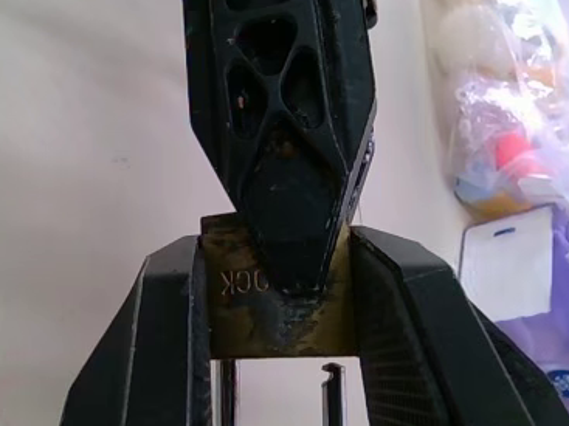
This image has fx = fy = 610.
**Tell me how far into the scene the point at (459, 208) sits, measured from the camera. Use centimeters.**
Approximately 42.7 centimeters

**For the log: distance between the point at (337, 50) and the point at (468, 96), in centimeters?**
Approximately 37.3 centimeters

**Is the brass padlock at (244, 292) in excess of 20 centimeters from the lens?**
No

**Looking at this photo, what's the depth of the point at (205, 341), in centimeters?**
Approximately 7.6 centimeters

